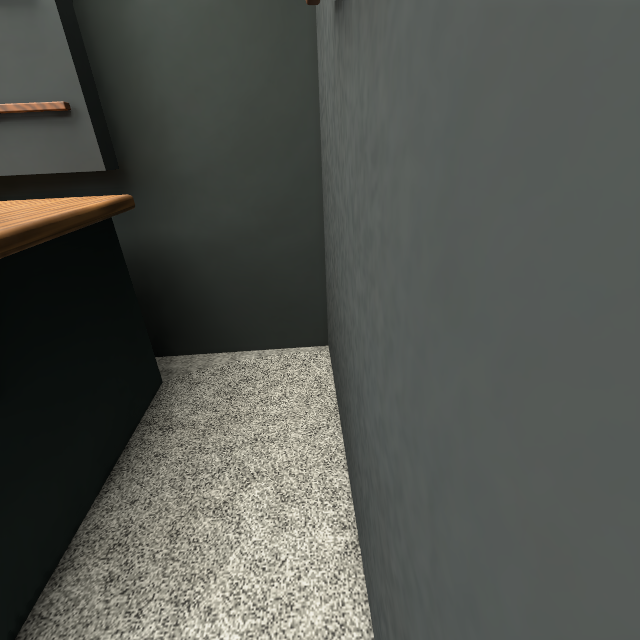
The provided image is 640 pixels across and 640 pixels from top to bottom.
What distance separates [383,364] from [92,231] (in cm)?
150.1

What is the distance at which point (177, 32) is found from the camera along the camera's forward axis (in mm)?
1596

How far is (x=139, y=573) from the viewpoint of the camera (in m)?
1.153

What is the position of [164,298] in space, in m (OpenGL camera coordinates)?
(-0.996, 0.138, -2.185)

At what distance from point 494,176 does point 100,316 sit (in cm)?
169.3

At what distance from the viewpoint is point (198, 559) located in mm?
1184

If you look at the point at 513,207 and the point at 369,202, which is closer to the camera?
the point at 513,207

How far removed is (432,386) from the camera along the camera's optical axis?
0.365m

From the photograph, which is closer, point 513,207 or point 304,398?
point 513,207

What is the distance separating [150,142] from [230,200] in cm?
48.0

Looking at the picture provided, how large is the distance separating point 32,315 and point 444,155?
54.00 inches

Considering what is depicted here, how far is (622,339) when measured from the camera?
0.139 metres

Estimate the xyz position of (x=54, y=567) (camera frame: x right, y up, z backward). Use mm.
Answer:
(-908, -847, -1167)

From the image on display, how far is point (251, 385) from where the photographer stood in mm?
2046

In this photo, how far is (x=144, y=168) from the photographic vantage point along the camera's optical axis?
6.049ft

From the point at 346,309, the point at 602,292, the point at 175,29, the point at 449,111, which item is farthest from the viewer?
the point at 175,29

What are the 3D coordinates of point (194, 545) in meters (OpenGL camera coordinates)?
(-0.451, -0.811, -1.227)

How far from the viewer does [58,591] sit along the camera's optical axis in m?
1.115

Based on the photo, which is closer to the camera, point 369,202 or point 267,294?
point 369,202

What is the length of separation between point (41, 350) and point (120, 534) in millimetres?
735

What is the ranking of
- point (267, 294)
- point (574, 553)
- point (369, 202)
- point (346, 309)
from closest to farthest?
point (574, 553), point (369, 202), point (346, 309), point (267, 294)

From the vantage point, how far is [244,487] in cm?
142.9

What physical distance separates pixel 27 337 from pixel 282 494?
42.27 inches
